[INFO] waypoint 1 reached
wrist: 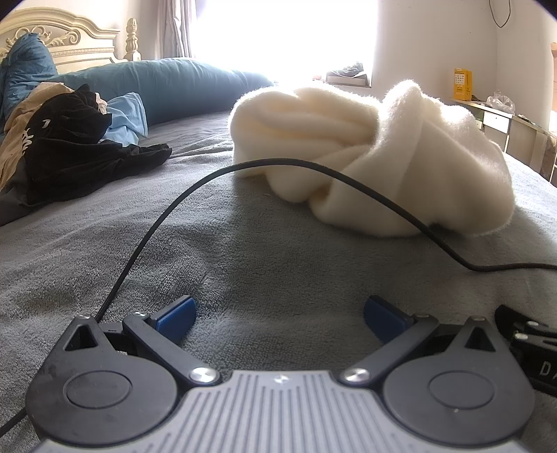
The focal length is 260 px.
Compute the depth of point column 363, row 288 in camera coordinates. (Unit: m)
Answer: 0.15 metres.
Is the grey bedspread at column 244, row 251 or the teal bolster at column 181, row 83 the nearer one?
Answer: The grey bedspread.
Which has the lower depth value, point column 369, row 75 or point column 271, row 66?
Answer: Point column 369, row 75.
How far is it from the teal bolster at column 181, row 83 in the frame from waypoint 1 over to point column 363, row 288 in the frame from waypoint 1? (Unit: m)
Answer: 0.98 metres.
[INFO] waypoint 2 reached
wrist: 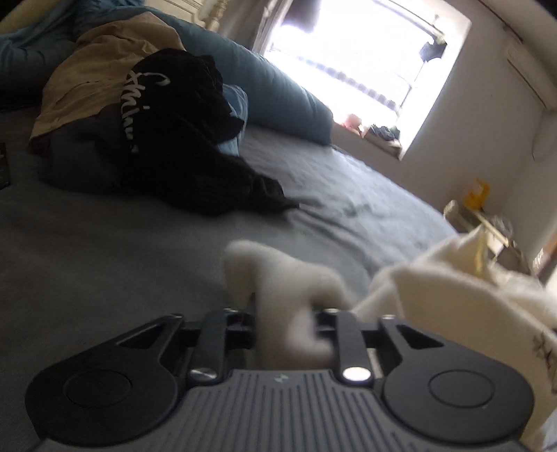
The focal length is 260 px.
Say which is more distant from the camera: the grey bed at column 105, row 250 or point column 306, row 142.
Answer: Point column 306, row 142.
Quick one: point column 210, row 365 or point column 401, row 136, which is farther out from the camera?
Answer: Point column 401, row 136.
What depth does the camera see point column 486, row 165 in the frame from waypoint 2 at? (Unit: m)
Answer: 1.74 metres.
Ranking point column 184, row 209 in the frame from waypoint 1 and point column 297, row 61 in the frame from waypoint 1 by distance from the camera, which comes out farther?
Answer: Point column 297, row 61 in the frame from waypoint 1.
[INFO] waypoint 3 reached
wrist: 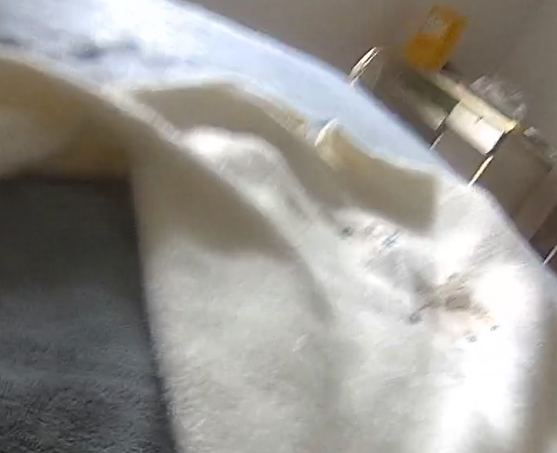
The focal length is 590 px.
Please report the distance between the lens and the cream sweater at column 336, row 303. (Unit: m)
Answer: 0.31 metres.
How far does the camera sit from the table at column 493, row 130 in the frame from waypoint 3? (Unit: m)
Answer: 1.73 metres.
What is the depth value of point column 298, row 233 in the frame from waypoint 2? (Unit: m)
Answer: 0.38 metres.
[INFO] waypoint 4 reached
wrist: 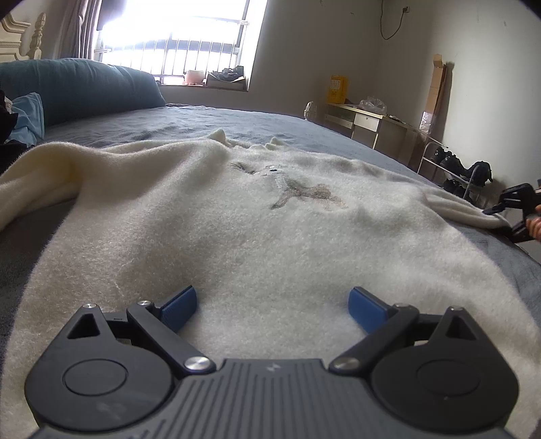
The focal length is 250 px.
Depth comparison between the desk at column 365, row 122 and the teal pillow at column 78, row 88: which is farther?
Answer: The desk.
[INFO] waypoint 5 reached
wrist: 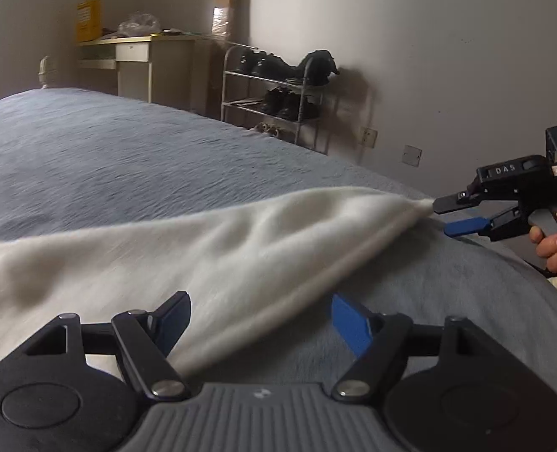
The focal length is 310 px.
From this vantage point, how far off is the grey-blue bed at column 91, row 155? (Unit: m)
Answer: 0.37 metres.
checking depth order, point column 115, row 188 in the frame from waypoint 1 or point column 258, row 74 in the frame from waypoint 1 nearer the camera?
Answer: Point column 115, row 188 in the frame from waypoint 1.
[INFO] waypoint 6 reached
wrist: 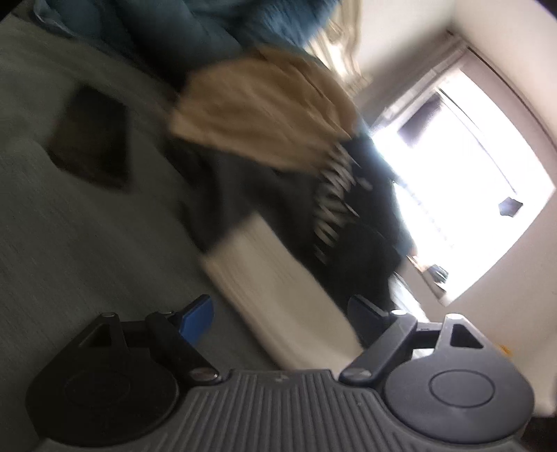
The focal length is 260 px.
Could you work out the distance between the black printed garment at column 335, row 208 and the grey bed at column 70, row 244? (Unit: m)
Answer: 0.25 metres.
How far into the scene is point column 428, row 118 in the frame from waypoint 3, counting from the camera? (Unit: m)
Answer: 2.02 metres.
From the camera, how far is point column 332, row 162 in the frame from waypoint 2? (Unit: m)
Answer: 0.96 metres.
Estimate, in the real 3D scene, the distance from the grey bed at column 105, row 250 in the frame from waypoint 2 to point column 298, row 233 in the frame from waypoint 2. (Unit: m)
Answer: 0.26 metres.
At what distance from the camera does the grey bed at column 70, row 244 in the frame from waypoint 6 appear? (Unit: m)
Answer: 0.11 metres.
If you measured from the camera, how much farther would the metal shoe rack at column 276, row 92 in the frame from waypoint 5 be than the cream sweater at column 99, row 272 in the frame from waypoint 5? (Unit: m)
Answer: 1.08 metres.
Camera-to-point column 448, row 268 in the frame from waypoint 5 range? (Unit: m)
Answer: 0.27 metres.
